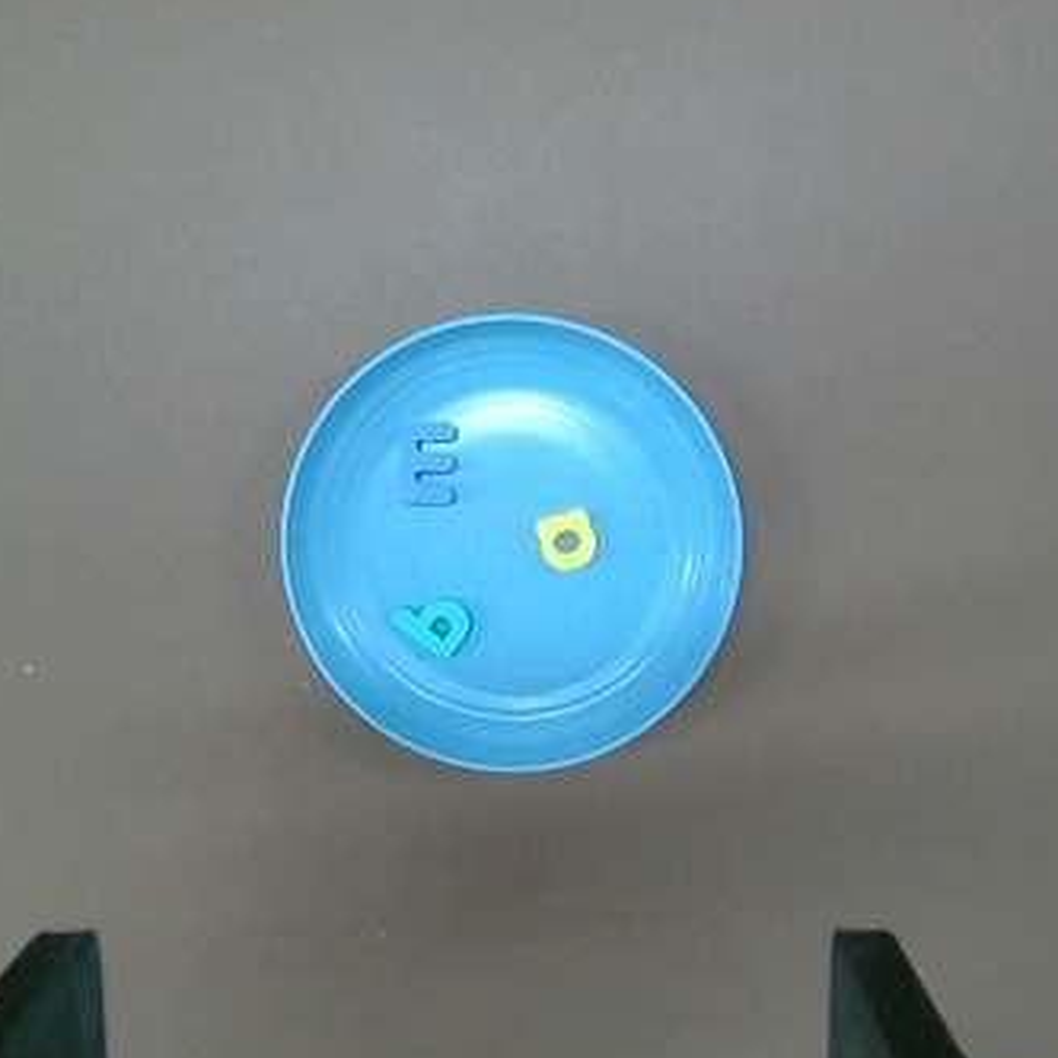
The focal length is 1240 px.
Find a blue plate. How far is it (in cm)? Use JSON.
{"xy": [514, 524], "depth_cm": 54.9}
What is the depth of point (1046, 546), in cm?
55.3
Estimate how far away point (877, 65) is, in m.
0.536
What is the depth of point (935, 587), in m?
0.555
